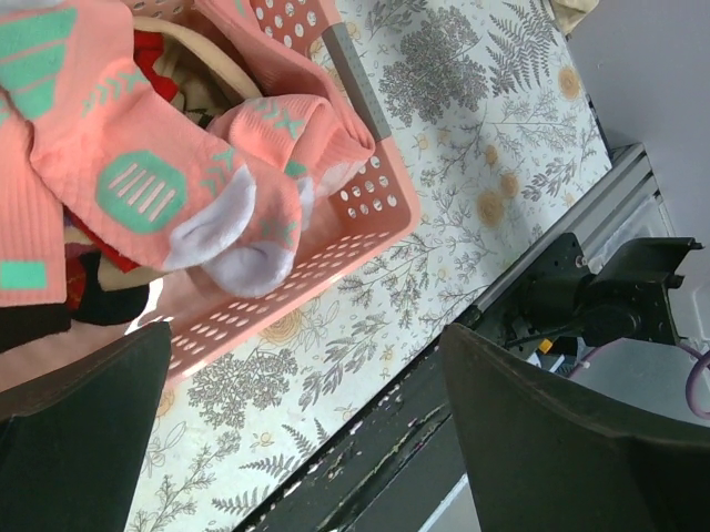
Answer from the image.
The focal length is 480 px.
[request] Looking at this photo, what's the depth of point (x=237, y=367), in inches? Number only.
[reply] 13.5
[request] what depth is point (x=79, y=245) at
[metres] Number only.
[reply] 0.260
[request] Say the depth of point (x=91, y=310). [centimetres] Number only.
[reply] 27.2
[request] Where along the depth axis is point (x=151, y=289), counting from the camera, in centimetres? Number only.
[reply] 30.7
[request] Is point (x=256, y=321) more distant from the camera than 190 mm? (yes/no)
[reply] yes
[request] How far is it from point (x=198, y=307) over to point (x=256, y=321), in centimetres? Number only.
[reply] 7.9
